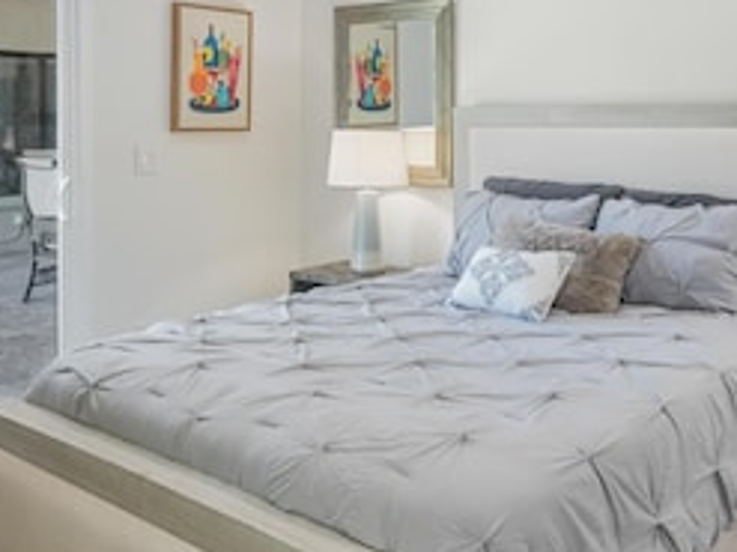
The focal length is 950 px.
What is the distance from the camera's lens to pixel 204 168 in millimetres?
4389

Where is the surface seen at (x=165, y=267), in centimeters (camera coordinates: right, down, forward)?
(-91, -5, 426)

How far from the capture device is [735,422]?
7.77 feet

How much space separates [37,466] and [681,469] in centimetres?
150

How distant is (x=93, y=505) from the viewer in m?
2.15

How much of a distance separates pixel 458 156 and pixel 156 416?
2396 millimetres

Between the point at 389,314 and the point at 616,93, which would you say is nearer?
the point at 389,314

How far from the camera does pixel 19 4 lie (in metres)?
3.82

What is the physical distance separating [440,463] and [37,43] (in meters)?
2.92

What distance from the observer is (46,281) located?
4204mm

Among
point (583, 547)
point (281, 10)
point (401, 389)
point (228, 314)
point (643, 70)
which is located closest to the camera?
point (583, 547)

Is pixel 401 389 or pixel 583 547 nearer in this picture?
pixel 583 547

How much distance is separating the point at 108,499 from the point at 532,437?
0.92 m

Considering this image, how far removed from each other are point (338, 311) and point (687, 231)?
3.90 feet

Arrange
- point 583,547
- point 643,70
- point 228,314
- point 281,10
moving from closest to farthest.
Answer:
point 583,547, point 228,314, point 643,70, point 281,10

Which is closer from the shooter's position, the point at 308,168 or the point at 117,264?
the point at 117,264

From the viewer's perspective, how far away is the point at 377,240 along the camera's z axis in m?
4.33

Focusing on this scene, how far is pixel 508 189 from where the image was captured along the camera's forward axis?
3759mm

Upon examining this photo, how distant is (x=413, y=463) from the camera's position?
5.71ft

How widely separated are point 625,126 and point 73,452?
7.75 ft

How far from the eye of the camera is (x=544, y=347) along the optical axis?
2550 millimetres

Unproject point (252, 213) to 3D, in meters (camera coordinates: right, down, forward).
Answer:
(-0.57, -0.32, 4.65)

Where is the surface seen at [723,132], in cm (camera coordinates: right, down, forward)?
(127, -52, 334)
